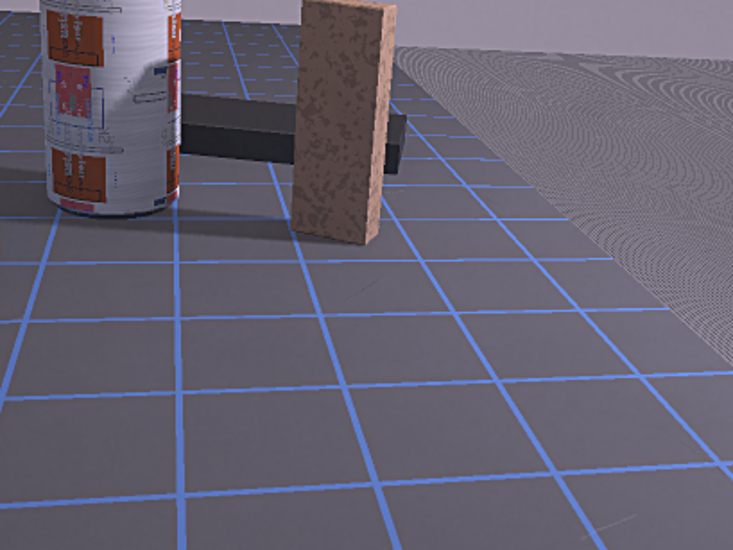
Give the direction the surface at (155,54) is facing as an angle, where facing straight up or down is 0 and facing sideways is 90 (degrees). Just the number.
90
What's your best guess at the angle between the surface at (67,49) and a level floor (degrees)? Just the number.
90
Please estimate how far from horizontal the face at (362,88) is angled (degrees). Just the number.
90
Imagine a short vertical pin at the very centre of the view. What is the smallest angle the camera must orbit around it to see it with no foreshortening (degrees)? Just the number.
23
